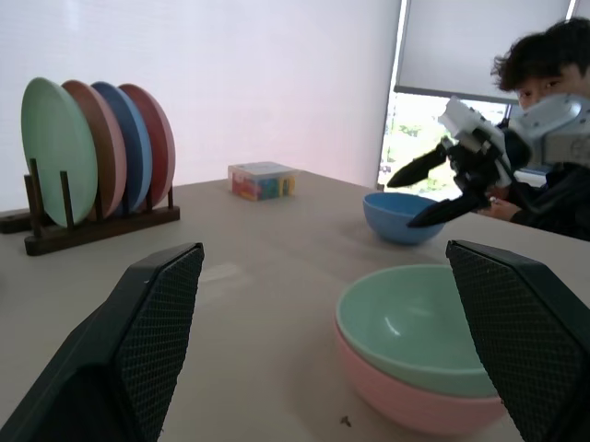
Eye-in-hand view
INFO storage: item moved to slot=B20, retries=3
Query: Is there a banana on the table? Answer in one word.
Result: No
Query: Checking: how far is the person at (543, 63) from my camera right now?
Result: 822 millimeters.
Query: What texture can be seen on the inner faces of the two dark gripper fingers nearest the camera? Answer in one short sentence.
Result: They have a fine, grid-like texture.
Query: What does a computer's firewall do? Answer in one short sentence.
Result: It monitors network traffic and blocks connections that break its rules.
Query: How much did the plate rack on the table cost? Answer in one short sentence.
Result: The photo doesn't show what the rack cost, so I can't tell.
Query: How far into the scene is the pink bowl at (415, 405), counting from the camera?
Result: 204 millimeters.
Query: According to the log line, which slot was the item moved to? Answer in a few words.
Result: Slot B20
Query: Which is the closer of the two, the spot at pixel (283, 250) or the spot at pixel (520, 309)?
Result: The spot at pixel (520, 309).
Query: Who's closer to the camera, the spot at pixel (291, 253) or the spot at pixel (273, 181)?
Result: The spot at pixel (291, 253).
